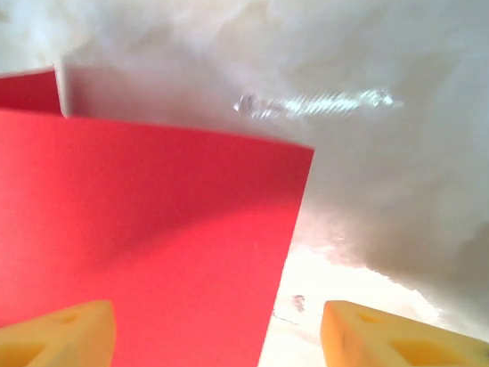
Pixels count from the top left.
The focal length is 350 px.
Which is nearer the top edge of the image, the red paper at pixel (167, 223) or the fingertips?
The red paper at pixel (167, 223).
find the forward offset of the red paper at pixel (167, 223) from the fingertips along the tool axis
0.027 metres.
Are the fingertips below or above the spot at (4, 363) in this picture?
Above.
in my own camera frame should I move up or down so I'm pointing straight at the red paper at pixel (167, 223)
Up.
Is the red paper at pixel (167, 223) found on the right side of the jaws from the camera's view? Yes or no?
No.
